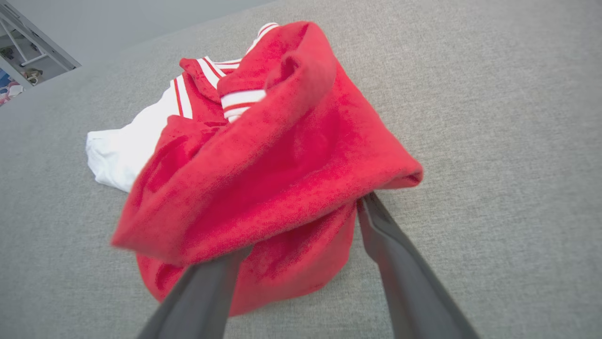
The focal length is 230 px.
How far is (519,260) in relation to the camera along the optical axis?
0.122 m

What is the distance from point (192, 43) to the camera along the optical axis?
31.5cm

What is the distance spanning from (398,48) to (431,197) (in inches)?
5.81

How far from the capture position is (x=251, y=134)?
7.3 cm

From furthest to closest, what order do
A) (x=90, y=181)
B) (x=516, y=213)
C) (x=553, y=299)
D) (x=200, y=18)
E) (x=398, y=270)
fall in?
1. (x=200, y=18)
2. (x=90, y=181)
3. (x=516, y=213)
4. (x=553, y=299)
5. (x=398, y=270)

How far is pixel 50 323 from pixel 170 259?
224 mm

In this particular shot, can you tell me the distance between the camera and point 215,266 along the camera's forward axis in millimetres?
69

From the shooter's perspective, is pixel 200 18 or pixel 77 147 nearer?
pixel 77 147

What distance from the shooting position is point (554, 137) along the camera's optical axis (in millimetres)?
146

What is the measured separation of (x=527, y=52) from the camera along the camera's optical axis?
183mm

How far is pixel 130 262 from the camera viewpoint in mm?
176

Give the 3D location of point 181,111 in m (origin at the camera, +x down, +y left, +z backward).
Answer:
(-0.056, 0.118, -0.227)

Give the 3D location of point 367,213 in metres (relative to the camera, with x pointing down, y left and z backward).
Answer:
(0.017, -0.026, -0.088)

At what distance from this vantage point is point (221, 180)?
6.8 cm

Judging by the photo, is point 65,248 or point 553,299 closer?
point 553,299

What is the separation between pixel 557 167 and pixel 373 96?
0.129m

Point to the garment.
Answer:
(263, 155)
